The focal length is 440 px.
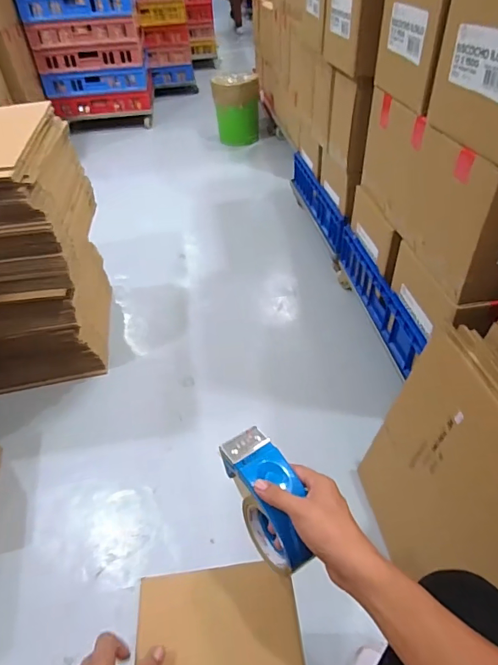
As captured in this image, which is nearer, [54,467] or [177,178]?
[54,467]

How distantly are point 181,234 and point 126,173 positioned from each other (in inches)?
30.42

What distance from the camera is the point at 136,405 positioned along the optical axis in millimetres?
1297

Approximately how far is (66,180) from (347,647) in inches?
49.38

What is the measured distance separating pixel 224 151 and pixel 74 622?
8.027ft

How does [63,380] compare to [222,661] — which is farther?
[63,380]

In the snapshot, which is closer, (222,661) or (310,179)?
(222,661)

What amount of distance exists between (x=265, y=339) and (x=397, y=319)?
0.454 metres

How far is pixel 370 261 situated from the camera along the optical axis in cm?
130.8

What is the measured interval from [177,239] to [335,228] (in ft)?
2.471

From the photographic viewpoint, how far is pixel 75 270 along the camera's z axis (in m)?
1.176

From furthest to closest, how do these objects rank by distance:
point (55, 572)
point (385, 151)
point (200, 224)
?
point (200, 224) → point (385, 151) → point (55, 572)

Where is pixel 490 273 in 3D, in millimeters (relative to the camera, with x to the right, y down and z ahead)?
(465, -114, 845)

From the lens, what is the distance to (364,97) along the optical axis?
1219mm

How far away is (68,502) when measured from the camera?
107.4cm

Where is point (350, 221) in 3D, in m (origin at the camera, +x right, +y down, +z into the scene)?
(0.331, -0.360, 1.424)

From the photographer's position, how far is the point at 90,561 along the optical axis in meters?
0.963

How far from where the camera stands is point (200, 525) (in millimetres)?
1014

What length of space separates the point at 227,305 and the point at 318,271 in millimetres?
385

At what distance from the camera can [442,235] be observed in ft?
3.006

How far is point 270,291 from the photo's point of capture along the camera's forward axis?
1699 millimetres

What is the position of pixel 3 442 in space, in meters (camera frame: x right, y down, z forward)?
(-0.691, 0.310, 1.234)

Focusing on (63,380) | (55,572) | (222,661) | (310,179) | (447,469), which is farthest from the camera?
(310,179)
